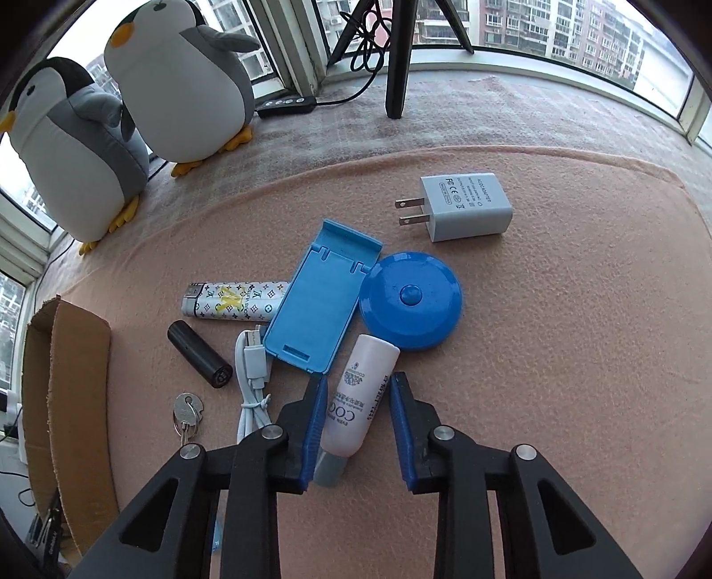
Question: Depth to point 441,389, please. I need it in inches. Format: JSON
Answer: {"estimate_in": 4.8}

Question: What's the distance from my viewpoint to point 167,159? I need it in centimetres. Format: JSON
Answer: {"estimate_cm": 21.2}

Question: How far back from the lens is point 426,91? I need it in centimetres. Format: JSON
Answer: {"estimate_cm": 21.4}

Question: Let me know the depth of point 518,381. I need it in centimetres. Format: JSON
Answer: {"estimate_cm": 11.7}

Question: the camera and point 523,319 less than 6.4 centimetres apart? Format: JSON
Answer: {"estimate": false}

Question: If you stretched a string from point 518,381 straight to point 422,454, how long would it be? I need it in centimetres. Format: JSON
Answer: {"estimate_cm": 7.5}

